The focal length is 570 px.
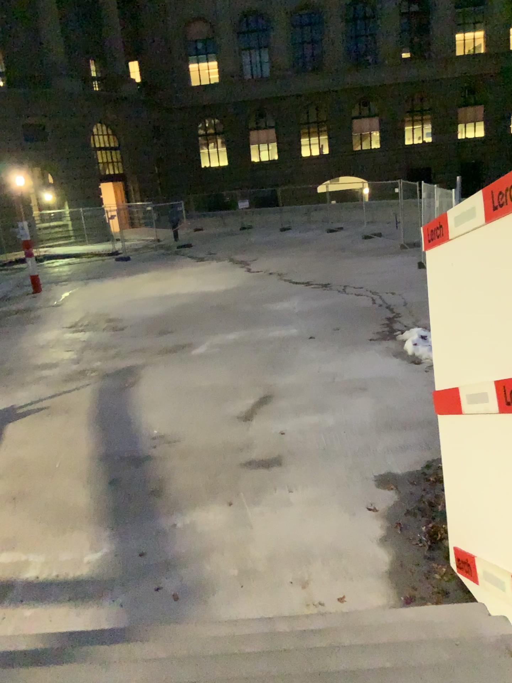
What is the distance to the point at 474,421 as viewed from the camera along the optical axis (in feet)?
9.49

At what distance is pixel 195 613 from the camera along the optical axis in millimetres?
3197

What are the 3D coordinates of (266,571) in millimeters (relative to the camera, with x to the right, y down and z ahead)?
(78, 1561, 3746)

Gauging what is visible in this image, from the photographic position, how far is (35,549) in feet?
13.5

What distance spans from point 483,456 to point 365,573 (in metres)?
1.21

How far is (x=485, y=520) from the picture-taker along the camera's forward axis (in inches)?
114

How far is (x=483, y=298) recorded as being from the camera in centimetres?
274

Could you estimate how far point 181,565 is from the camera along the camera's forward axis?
3.89m

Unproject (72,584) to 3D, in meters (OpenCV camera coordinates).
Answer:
(-1.20, 1.64, 3.74)

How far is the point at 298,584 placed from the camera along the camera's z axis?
354cm

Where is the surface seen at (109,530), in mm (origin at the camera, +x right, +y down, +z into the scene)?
(-1107, 1498, 4324)

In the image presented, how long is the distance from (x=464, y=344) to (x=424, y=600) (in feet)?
4.81

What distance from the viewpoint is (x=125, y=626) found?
3.03 meters

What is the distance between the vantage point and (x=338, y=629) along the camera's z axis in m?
2.74
